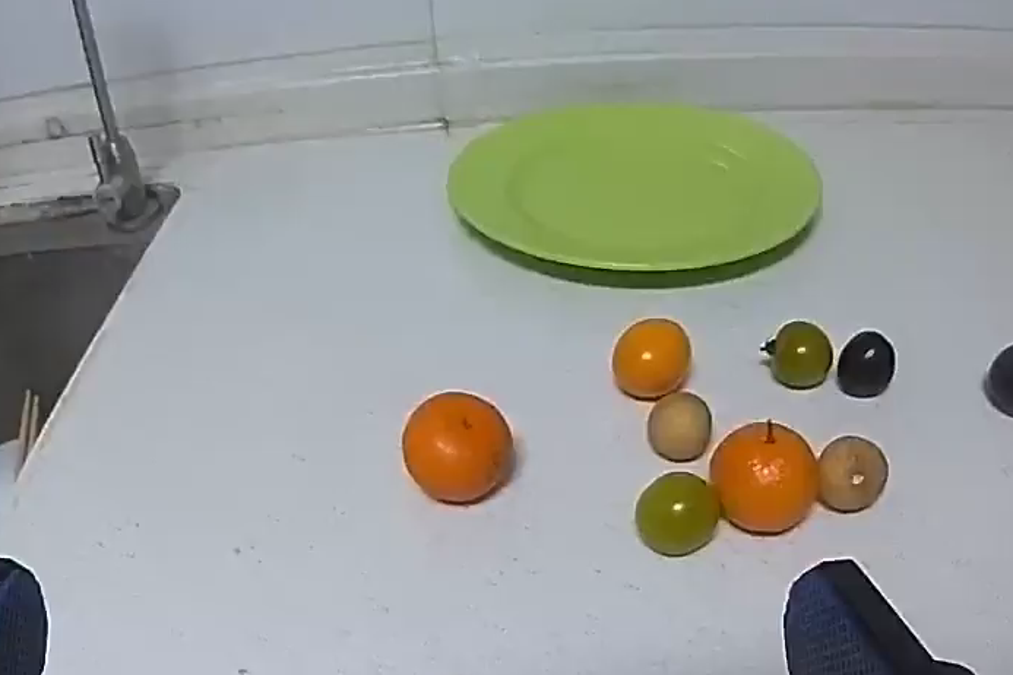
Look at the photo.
In this photo, the way the large orange at (461, 443) must go, left or right, to reach the green fruit at (673, 516) is right.
In this picture, the large orange at (461, 443) is positioned, with respect to the green plate at (636, 196), to the left.
Considering only the image's vertical axis, the way the large orange at (461, 443) lies from the green plate at (636, 196) is down.
the on-screen vertical direction for getting the green plate at (636, 196) to the green fruit at (673, 516) is down
